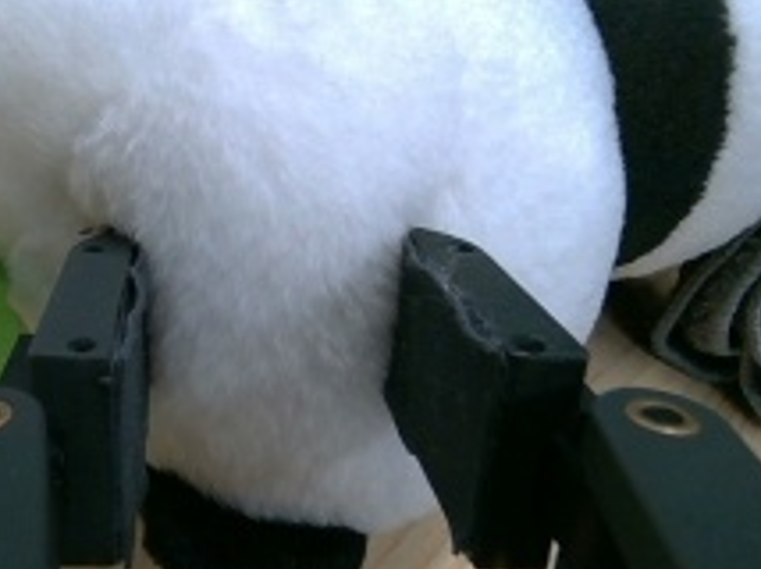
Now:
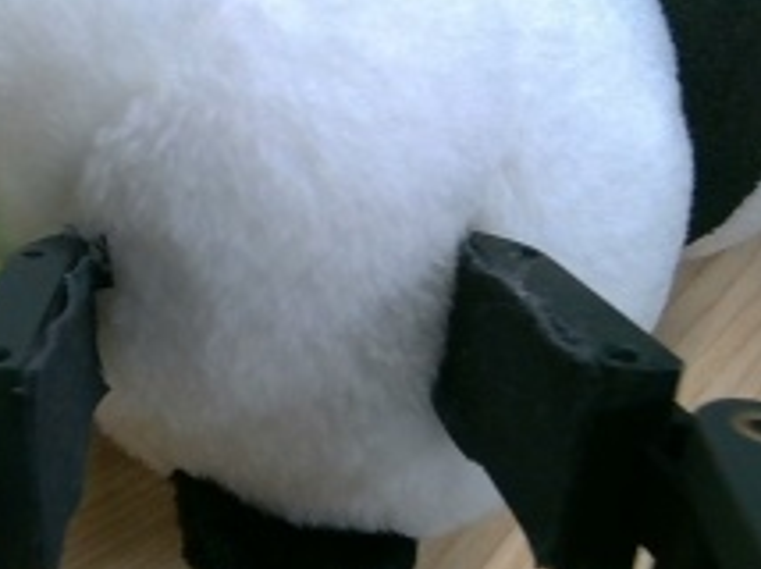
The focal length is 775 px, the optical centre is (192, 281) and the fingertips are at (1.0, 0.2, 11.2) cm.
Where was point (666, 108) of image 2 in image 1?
[599, 135]
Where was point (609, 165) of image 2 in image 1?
[544, 186]
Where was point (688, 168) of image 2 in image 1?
[619, 192]
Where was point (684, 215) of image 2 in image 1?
[615, 234]
